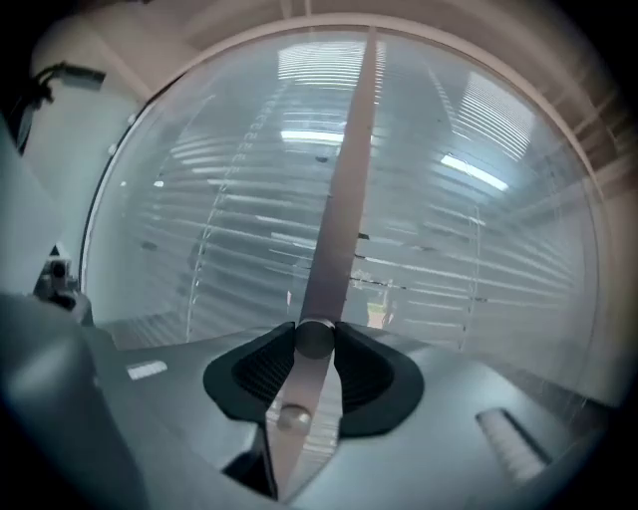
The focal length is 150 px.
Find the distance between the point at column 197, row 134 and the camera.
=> 8.7 inches.
